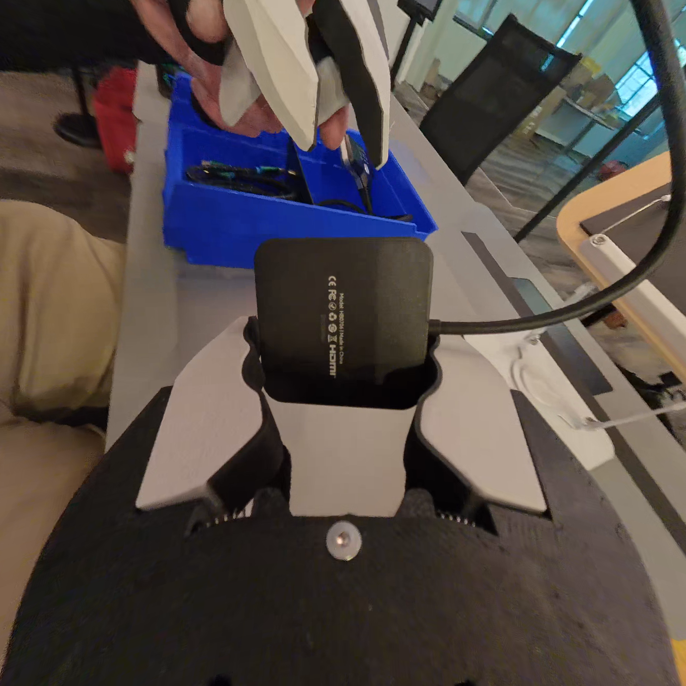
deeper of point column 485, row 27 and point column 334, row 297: point column 485, row 27
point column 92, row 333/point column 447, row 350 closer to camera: point column 447, row 350
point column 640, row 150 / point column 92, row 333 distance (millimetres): 7651
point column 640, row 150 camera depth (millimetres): 4828
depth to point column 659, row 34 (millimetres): 71
